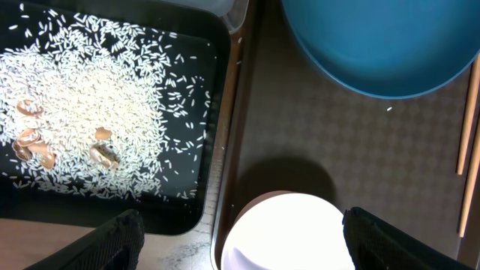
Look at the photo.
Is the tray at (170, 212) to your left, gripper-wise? yes
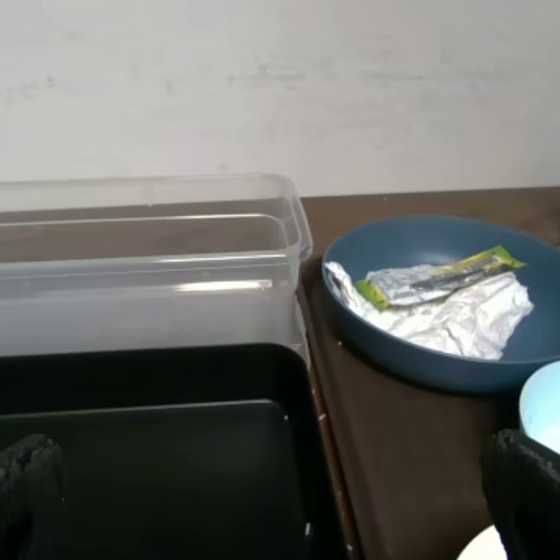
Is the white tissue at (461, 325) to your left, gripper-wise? no
